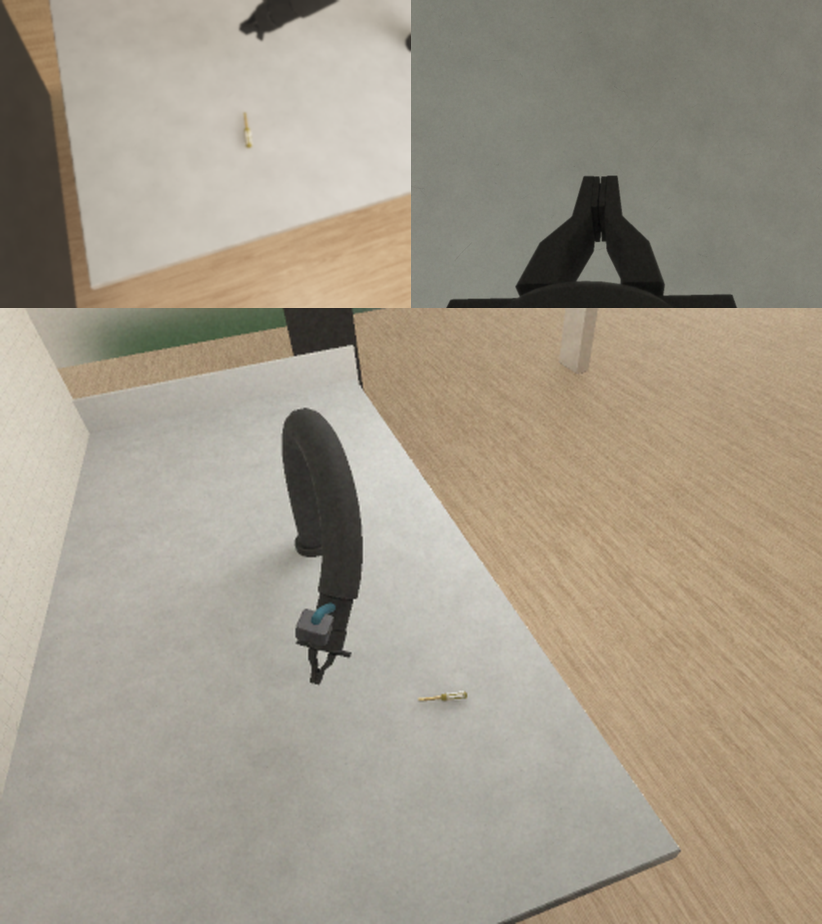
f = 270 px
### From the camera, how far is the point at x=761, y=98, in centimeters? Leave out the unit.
26.5

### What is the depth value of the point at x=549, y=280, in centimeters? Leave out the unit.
8.0

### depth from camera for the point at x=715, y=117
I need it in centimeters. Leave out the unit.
25.0

